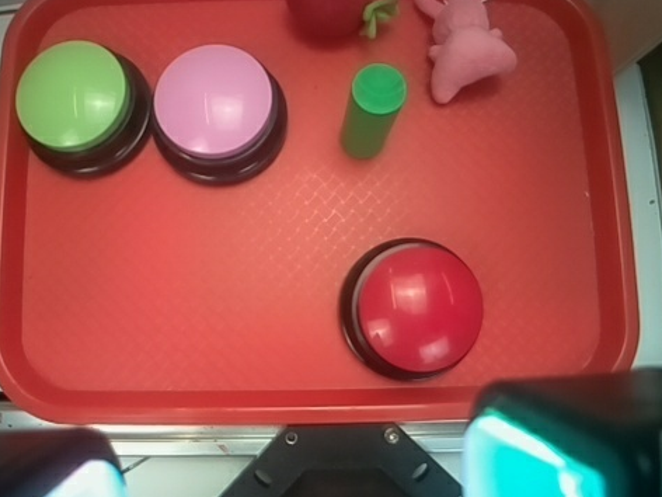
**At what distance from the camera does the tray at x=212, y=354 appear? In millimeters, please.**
281

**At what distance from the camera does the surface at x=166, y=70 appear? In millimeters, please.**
276

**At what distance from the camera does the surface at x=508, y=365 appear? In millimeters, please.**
293

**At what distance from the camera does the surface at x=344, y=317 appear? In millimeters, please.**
277

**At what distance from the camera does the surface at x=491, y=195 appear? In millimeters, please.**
308

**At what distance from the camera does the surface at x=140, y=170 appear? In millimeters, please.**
295

